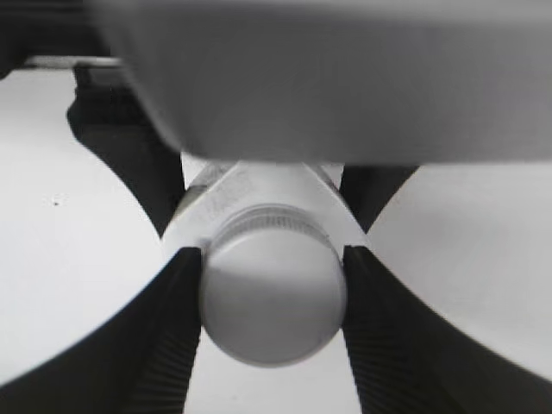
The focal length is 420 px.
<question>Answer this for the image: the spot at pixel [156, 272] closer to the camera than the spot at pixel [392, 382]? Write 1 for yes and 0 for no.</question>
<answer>0</answer>
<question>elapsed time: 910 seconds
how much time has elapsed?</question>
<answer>910 seconds</answer>
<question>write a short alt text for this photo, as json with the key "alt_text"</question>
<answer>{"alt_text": "a pale round cap seen up close between the dark fingers of a gripper, over a light surface"}</answer>
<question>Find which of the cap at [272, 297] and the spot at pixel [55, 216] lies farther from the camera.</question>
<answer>the spot at pixel [55, 216]</answer>
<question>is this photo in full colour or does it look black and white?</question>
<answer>it looks black and white, with just greys and no real colour.</answer>
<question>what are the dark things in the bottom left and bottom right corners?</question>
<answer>they look like the gripper's own fingers.</answer>
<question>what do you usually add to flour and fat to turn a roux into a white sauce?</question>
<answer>milk</answer>
